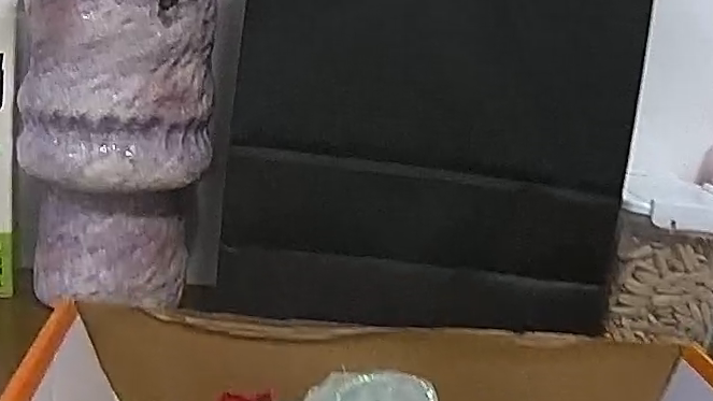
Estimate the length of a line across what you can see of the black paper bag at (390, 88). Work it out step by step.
Actual size ≈ 25.4 cm
Endpoints: (236, 70), (636, 119)
Size in pixels = √((636 − 236)² + (119 − 70)²) = 403 px
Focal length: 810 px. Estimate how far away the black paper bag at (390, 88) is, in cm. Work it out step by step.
Distance = focal length × actual size / size in pixels = 810 × 25.4 / 403 = 51.1 cm
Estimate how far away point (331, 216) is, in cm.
51.0
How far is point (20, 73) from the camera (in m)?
0.504
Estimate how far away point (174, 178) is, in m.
0.500
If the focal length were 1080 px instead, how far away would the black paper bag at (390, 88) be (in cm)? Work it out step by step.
Distance = focal length × actual size / size in pixels = 1080 × 25.4 / 403 = 68.1 cm
